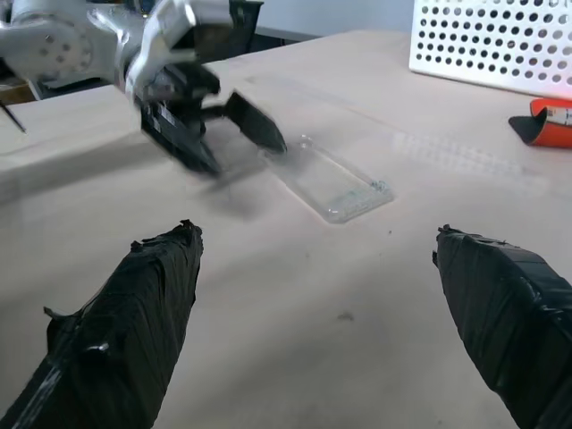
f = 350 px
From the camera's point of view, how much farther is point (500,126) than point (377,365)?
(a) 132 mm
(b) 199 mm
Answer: (b) 199 mm
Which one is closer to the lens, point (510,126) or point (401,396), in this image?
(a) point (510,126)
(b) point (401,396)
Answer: (b) point (401,396)
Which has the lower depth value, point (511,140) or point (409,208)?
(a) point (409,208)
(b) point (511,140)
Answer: (a) point (409,208)
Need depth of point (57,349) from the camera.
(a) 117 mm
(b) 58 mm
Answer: (b) 58 mm
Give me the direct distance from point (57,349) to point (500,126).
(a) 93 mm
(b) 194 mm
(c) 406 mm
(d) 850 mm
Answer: (c) 406 mm
